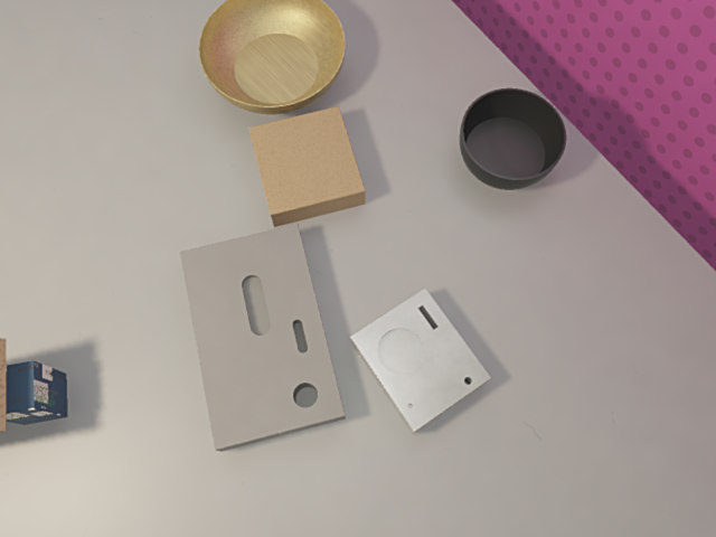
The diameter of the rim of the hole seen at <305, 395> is 2 cm.
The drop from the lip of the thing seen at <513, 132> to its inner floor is 4 cm.
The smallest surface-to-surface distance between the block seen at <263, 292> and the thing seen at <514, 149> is 18 cm.
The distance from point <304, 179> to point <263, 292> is 12 cm.
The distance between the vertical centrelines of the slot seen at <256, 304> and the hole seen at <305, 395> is 10 cm.
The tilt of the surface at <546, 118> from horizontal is 82 degrees.
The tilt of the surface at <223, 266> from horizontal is 0 degrees.
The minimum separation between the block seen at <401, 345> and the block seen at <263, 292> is 2 cm.
